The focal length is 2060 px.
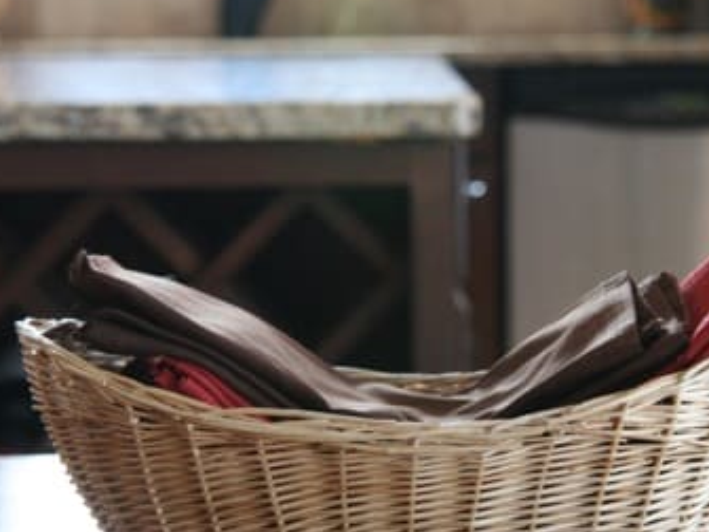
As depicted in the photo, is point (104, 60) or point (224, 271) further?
point (104, 60)

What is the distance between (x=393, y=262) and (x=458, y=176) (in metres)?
0.13

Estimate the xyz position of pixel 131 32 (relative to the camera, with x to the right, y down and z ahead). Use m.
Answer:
(-0.51, -0.54, 4.76)

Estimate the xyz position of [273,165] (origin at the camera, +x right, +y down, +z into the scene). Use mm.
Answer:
(-88, -109, 2239)

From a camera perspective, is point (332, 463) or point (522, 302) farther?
point (522, 302)

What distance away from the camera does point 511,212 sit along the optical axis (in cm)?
402

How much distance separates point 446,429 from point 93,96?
5.64 feet

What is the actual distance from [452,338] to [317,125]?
0.90ft

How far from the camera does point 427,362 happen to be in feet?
7.35

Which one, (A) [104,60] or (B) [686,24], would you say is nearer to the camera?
(A) [104,60]

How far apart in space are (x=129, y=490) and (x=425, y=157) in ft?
4.72

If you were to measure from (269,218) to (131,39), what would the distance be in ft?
8.37

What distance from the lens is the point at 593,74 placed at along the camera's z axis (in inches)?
159

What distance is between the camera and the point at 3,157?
224 centimetres

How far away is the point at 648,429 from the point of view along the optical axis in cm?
77

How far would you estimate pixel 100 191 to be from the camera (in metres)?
2.28

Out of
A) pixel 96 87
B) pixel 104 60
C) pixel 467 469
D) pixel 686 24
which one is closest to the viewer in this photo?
pixel 467 469

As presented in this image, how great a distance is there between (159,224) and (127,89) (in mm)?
316

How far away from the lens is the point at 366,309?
2301 millimetres

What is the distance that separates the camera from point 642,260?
158 inches

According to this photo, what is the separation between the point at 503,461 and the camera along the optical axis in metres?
0.75

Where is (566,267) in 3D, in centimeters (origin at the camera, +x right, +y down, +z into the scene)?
(42, 0, 404)

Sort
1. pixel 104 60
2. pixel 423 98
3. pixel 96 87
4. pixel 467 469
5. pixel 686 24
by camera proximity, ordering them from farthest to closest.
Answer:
1. pixel 686 24
2. pixel 104 60
3. pixel 96 87
4. pixel 423 98
5. pixel 467 469
